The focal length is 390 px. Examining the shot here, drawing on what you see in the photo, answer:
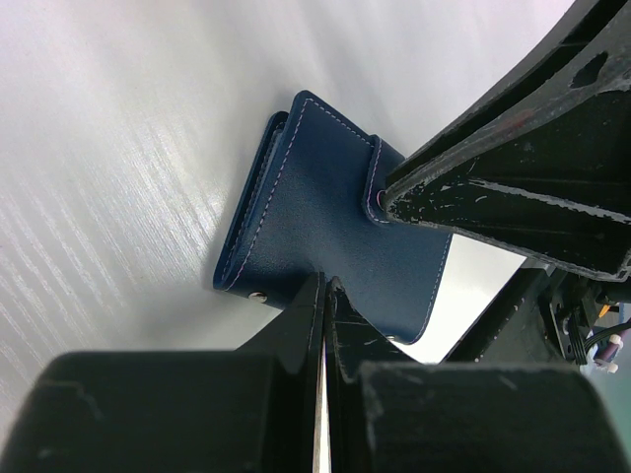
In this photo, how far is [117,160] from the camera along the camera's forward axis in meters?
0.120

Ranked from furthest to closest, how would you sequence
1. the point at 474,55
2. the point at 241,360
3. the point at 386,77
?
1. the point at 474,55
2. the point at 386,77
3. the point at 241,360

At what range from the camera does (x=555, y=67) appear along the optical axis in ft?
0.376

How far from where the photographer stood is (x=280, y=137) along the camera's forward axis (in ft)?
0.468

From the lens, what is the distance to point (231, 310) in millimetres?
144

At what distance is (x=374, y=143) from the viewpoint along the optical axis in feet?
0.541

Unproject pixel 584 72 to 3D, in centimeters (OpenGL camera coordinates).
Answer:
(6.6, 4.1, -9.5)

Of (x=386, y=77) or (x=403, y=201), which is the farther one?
(x=386, y=77)

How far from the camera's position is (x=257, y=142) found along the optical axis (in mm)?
148

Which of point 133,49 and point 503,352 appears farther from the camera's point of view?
point 503,352

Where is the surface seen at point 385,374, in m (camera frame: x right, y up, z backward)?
(0.006, -0.012, -0.033)

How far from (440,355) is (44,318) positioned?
191 millimetres

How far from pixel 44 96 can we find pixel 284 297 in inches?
3.80

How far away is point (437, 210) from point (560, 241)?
4.2 centimetres

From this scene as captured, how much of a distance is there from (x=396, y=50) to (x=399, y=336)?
14.1 cm

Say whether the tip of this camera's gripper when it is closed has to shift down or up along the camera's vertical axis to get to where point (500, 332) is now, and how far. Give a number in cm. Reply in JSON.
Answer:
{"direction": "down", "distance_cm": 4.4}

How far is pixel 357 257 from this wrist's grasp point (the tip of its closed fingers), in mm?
22

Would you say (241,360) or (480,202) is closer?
(241,360)

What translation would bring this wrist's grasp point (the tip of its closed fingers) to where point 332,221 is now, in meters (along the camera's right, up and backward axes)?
(0.004, 0.025, -0.004)

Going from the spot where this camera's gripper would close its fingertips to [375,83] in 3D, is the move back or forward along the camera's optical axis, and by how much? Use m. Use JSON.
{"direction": "forward", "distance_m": 0.036}

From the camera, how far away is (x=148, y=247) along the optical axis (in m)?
0.126

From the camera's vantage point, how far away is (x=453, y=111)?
0.223 m

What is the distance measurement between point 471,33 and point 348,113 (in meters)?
0.119

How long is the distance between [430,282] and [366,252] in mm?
43

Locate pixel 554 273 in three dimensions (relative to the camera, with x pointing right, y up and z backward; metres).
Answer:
(0.184, -0.028, -0.299)

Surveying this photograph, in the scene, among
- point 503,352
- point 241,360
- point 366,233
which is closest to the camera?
point 241,360

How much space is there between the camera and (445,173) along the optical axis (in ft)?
0.426
